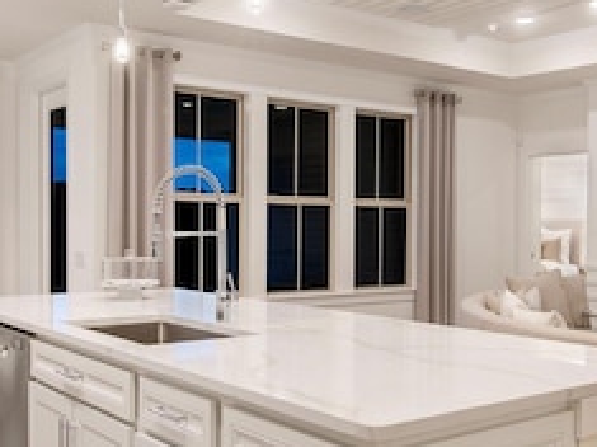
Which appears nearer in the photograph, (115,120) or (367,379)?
(367,379)

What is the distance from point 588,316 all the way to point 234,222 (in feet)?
11.2

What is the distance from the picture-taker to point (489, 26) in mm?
7504

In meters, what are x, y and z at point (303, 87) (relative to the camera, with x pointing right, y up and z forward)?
(0.05, 1.16, 7.66)

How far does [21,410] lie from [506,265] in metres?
6.88

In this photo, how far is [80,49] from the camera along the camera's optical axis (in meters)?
6.62

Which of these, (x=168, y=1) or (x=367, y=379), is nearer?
(x=367, y=379)

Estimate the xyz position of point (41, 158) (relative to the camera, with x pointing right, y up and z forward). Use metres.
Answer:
(-2.20, 0.54, 7.52)

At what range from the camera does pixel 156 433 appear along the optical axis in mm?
2174

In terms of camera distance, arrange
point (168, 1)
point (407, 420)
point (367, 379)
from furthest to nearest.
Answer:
point (168, 1) > point (367, 379) > point (407, 420)

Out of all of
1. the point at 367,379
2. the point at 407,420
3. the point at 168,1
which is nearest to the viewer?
the point at 407,420

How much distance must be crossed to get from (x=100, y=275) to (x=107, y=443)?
408 cm

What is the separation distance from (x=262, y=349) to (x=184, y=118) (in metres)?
5.15

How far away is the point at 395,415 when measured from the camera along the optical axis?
1516mm

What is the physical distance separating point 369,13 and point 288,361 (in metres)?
5.36

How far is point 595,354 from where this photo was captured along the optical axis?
2.25 metres

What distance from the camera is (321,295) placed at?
7.84 m

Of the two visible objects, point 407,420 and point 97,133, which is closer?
point 407,420

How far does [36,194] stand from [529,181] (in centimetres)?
495

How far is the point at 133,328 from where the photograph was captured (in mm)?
3246

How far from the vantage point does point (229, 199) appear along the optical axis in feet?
23.9

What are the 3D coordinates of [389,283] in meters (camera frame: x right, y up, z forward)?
(0.90, -0.60, 8.49)

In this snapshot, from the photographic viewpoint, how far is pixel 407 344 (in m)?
2.42
